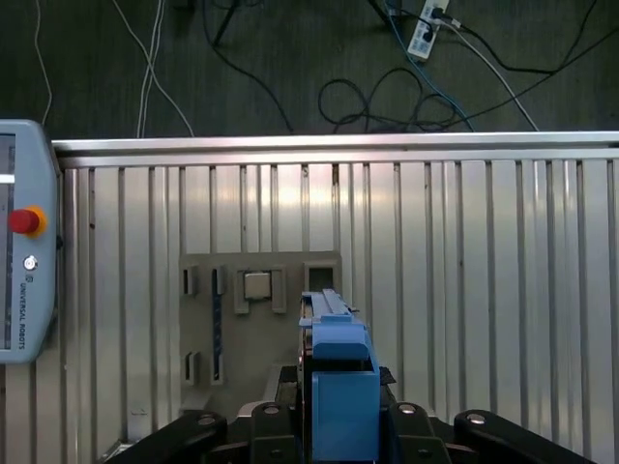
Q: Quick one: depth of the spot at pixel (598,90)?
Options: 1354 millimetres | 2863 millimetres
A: 1354 millimetres
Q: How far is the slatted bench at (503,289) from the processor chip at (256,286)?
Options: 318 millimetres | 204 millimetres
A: 318 millimetres
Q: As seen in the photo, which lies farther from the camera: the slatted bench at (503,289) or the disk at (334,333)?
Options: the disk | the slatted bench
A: the slatted bench
